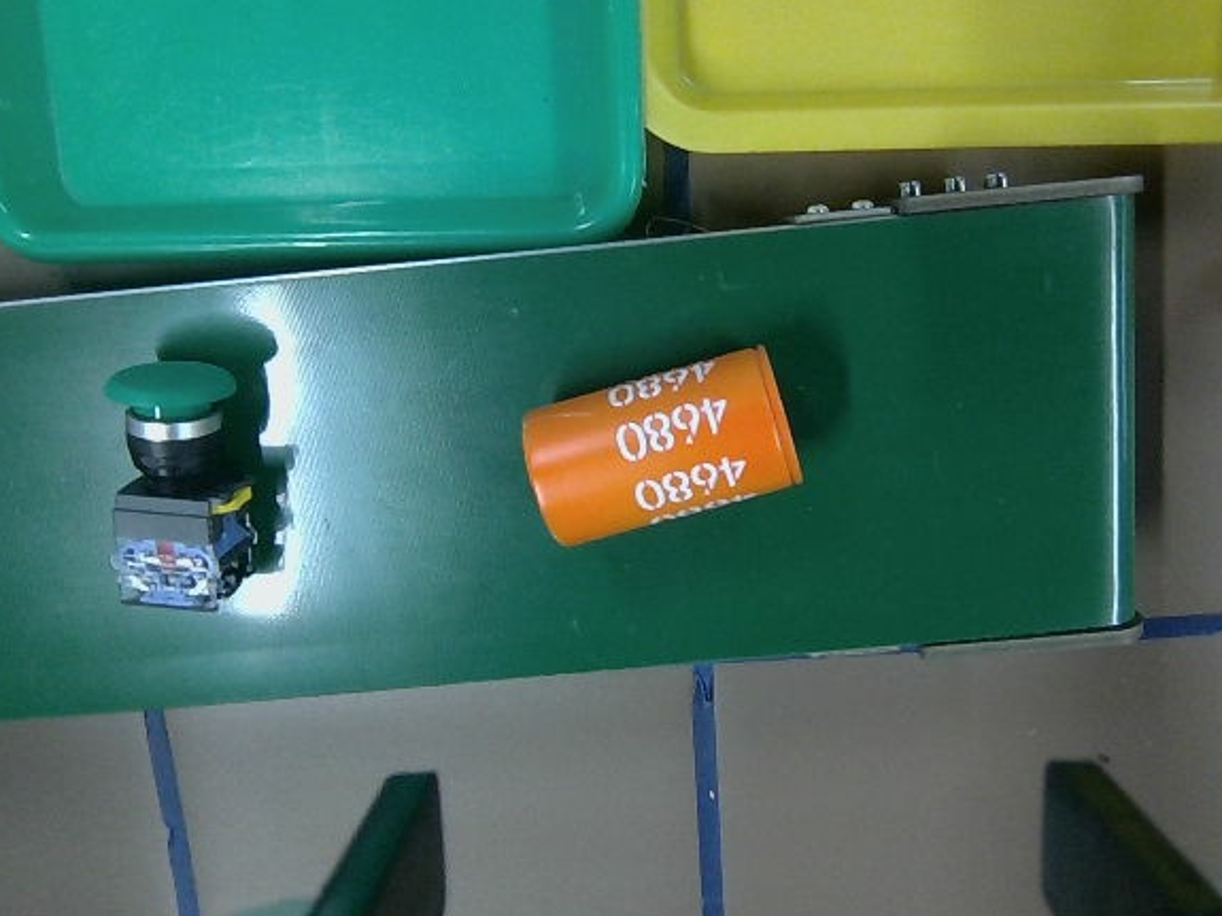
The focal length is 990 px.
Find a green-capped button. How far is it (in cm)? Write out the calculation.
Pixel: (175, 392)
Endpoints: (105, 392), (234, 392)
Apparent span = 234 − 105 = 129 px
Physical span ≈ 4.0 cm
Depth = focal length × physical span / apparent span = 990 × 4.0 / 129 = 30.7 cm
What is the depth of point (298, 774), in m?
0.443
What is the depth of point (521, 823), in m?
0.446
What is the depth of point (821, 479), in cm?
33.9
